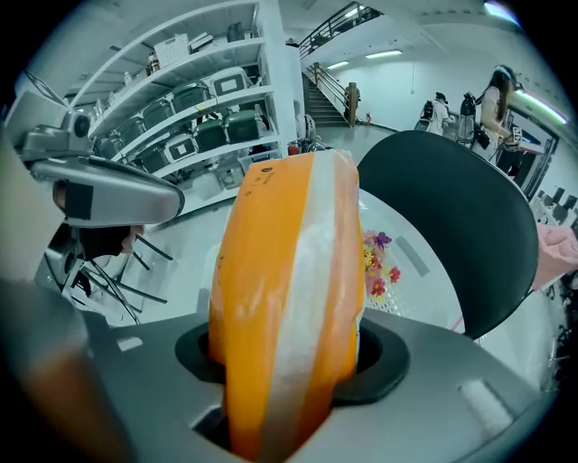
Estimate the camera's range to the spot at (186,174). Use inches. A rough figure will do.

That's 67 inches.

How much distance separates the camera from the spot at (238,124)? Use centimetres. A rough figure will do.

Maybe 86 centimetres.

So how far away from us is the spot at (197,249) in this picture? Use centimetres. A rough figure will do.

115 centimetres, roughly.

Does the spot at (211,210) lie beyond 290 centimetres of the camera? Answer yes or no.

no

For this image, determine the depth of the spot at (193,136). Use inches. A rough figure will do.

That's 34 inches.

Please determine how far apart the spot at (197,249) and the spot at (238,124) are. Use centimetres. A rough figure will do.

The distance is about 115 centimetres.

